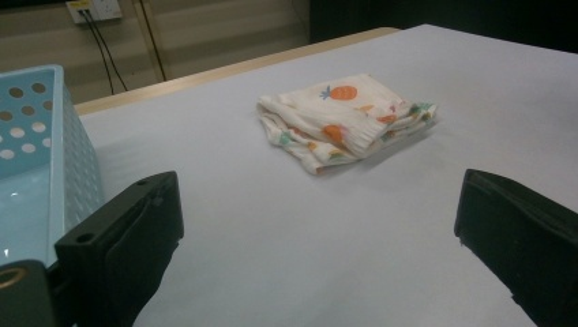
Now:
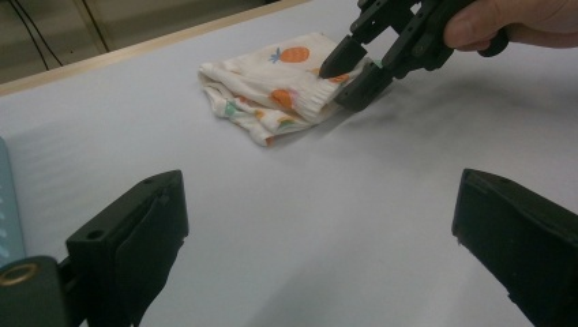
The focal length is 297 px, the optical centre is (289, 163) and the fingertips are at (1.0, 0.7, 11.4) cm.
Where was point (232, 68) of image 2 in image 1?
[287, 102]
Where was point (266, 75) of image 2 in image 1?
[317, 110]
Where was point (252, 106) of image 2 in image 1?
[305, 138]
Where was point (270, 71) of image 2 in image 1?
[321, 107]
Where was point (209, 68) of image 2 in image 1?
[267, 101]
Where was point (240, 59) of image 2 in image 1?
[294, 94]
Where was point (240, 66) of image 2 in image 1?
[294, 100]
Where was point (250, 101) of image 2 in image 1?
[304, 133]
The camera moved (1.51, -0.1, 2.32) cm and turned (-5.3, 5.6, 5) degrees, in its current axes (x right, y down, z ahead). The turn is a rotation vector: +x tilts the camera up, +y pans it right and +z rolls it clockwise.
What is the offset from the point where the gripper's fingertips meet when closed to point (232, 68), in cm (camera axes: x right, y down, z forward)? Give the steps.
Same point in image 1: (287, 102)
Lens distortion: small
With the camera's turn undone = (287, 102) rotated by (5.3, -5.6, -5) degrees = (251, 74)
Shift in x = 251 − 232 = 19 px
Pixels from centre = 251 − 289 = -38 px
Depth = (focal length × move right − pixels from centre × move ahead) / shift = (297 × 1.51 − (-38) × 2.32) / 19 = (448.47 − (-88.16)) / 19 = 536.63 / 19 = 28.2 cm
Right of the camera = (x − centre x) × depth / focal length = (232 − 289) × 28.2 / 297 = -5.4 cm
Down from the camera = (y − centre y) × depth / focal length = (68 − 163) × 28.2 / 297 = -9.0 cm
From the fingertips = (right, down, depth) − fingertips = (-5.4, -9.0, 28.2) − (1.0, 0.7, 11.4) = (-6.4, -9.7, 16.8) cm
Between the fingers? no
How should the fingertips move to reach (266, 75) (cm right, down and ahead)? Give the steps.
Same point in image 1: (317, 110)
Lens distortion: small
With the camera's turn undone = (317, 110) rotated by (5.3, -5.6, -5) degrees = (282, 80)
Shift in x = 282 − 266 = 16 px
Pixels from centre = 282 − 289 = -7 px
Depth = (focal length × move right − pixels from centre × move ahead) / shift = (297 × 1.51 − (-7) × 2.32) / 16 = (448.47 − (-16.24)) / 16 = 464.71 / 16 = 29.0 cm
Right of the camera = (x − centre x) × depth / focal length = (266 − 289) × 29.0 / 297 = -2.2 cm
Down from the camera = (y − centre y) × depth / focal length = (75 − 163) × 29.0 / 297 = -8.6 cm
From the fingertips = (right, down, depth) − fingertips = (-2.2, -8.6, 29.0) − (1.0, 0.7, 11.4) = (-3.2, -9.3, 17.6) cm
Between the fingers? no
